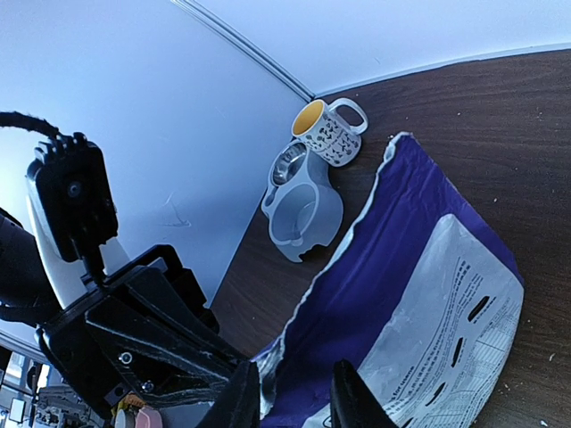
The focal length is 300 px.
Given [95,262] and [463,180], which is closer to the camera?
[95,262]

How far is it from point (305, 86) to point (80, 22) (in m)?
0.678

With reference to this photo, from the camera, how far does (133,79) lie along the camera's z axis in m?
0.638

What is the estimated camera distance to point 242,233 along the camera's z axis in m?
0.849

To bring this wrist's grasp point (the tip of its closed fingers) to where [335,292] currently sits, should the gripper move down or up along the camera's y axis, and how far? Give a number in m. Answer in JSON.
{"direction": "up", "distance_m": 0.024}

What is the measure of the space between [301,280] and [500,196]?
0.363 m

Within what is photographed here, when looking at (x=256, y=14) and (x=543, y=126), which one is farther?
(x=256, y=14)

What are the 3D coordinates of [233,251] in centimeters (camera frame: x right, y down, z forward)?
(-16.0, 11.0, 84.1)

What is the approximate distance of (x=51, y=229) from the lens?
0.102 metres

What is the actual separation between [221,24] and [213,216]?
0.543 meters

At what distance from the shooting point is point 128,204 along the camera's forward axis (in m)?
0.671

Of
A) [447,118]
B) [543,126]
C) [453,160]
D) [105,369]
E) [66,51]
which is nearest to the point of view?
[105,369]

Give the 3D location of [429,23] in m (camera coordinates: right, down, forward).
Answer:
(0.265, -0.357, 0.455)

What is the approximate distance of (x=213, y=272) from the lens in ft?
2.649

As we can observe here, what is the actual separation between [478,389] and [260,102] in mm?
835

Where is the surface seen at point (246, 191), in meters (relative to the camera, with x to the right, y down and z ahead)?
(-0.122, -0.058, 0.843)

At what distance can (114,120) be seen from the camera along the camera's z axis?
628 millimetres

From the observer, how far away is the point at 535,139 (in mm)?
306

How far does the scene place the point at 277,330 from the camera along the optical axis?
527 millimetres

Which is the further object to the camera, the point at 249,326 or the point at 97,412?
the point at 249,326

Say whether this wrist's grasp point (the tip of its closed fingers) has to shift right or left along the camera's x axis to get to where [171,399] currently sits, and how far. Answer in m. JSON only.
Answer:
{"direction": "left", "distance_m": 0.060}

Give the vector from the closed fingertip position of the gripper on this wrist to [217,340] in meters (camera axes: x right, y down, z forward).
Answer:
(-0.031, -0.004, 0.018)

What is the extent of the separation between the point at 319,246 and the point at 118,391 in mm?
448

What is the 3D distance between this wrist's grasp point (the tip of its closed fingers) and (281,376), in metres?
0.008

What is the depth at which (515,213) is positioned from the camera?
300 millimetres

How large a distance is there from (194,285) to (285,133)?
30.01 inches

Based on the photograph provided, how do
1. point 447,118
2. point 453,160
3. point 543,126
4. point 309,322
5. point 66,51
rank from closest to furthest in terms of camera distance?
point 309,322
point 543,126
point 453,160
point 447,118
point 66,51
